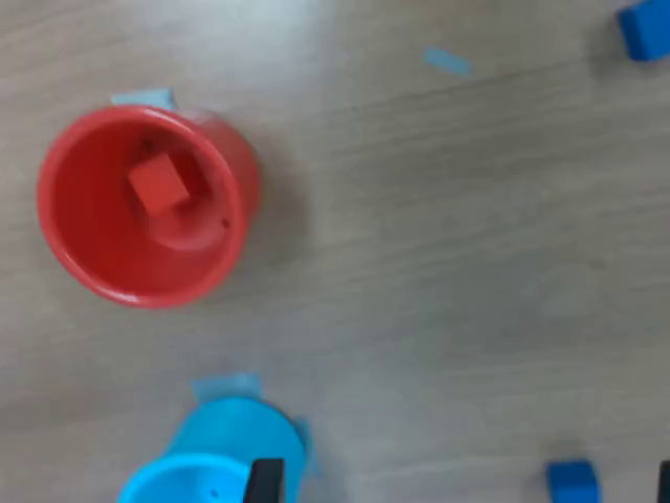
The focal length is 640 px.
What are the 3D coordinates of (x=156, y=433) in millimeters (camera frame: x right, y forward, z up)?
(-114, 415, -116)

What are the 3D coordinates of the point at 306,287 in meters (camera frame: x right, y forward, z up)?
(-0.016, 0.371, -0.020)

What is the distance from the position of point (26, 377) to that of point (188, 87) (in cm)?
21.7

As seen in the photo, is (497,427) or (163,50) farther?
(497,427)

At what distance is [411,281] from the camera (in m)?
0.36

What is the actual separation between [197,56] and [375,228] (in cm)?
13.1

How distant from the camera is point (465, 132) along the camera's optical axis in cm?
33.4

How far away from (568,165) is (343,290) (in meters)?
0.14

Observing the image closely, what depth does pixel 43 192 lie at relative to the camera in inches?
11.41

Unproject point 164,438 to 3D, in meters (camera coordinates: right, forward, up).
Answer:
(-0.109, 0.416, -0.119)

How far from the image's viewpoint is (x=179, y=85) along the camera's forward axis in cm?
34.1

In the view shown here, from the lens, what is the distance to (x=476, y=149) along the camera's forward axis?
33.6cm

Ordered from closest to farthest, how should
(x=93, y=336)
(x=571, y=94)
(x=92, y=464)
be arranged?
(x=571, y=94)
(x=93, y=336)
(x=92, y=464)

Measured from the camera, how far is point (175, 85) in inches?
13.43

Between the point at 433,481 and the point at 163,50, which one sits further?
the point at 433,481

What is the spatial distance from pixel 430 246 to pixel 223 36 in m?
0.16

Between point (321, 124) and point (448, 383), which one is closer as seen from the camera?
point (321, 124)

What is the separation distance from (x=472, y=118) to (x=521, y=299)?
0.345 feet

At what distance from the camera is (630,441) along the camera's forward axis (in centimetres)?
38.2

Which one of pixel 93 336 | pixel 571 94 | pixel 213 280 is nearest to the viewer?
pixel 213 280

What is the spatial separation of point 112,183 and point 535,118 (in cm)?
22.2

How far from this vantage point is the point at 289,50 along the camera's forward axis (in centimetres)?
32.9

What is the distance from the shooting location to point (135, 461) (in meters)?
0.42
